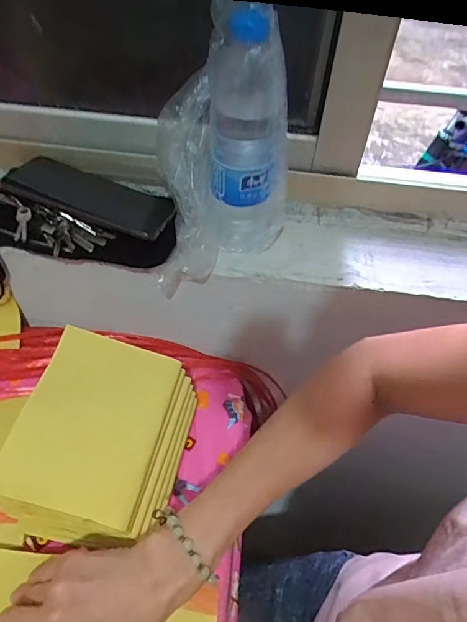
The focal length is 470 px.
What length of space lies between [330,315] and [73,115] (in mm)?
356

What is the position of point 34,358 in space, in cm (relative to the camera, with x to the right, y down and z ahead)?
(-23.2, 5.6, 54.1)

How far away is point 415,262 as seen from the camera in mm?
509

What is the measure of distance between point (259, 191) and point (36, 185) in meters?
0.275

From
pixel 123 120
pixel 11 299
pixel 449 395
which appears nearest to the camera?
pixel 449 395

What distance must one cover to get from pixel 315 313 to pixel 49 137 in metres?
0.359

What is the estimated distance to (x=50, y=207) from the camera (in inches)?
18.85

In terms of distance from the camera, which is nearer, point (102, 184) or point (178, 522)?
point (178, 522)

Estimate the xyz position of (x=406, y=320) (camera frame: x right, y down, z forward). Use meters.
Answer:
(0.190, 0.011, 0.511)

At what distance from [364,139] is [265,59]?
46.5cm

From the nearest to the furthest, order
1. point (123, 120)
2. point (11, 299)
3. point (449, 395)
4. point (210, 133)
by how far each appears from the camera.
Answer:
point (449, 395)
point (210, 133)
point (123, 120)
point (11, 299)

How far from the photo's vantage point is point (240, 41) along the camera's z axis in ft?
1.240

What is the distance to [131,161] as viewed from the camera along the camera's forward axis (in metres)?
0.525

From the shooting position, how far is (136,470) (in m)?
0.385

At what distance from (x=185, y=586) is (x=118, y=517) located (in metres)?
0.072

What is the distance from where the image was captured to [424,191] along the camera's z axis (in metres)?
0.502

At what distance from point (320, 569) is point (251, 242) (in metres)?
0.391

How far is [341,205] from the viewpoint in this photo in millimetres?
552

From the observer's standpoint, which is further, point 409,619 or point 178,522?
point 178,522

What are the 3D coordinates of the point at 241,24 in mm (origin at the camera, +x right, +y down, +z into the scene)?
(6, -229, 372)

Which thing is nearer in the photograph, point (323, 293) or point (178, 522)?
point (178, 522)

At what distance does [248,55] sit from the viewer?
15.16 inches

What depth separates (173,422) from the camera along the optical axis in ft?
1.463
